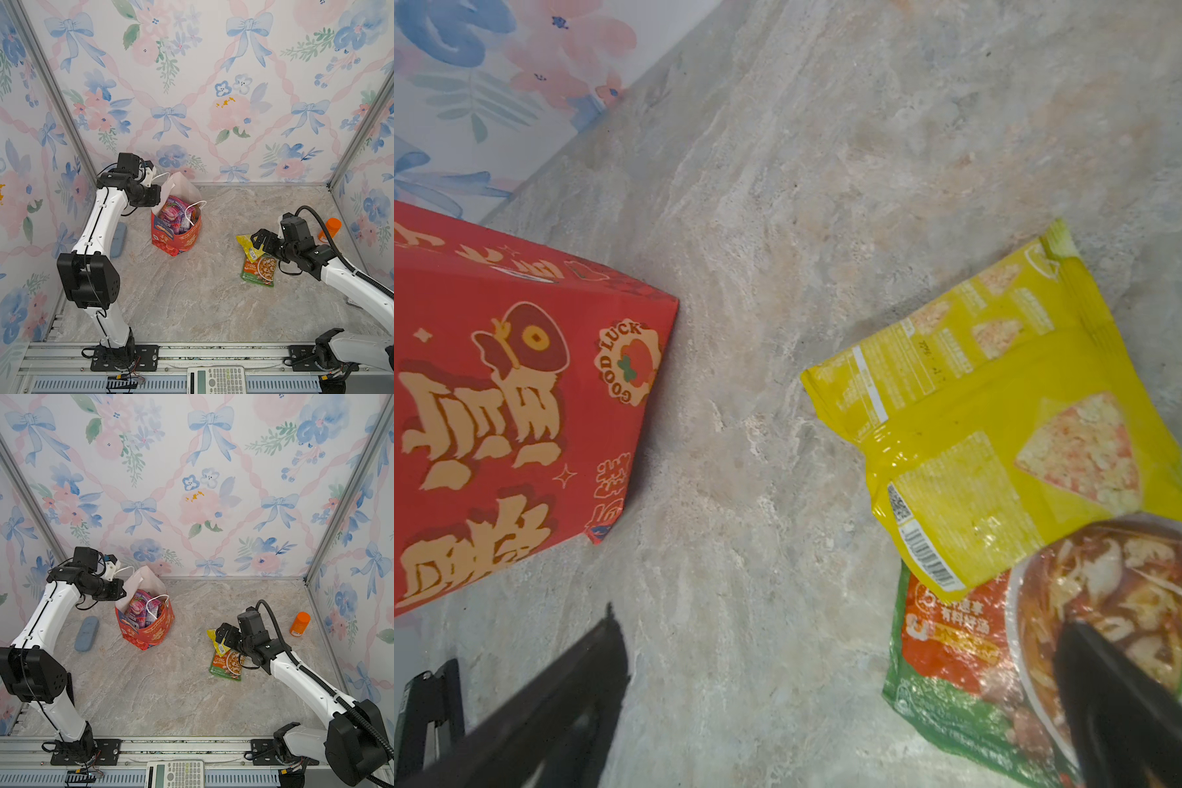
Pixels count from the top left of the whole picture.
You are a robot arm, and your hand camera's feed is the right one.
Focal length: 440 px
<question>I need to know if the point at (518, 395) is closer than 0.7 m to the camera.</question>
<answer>yes</answer>
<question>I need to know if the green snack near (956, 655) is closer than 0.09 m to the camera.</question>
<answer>no</answer>
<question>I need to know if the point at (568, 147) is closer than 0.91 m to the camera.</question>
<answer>yes</answer>
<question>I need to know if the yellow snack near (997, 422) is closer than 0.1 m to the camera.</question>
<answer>no</answer>
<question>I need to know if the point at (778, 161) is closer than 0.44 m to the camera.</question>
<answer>yes</answer>
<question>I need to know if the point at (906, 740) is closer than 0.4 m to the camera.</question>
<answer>yes</answer>
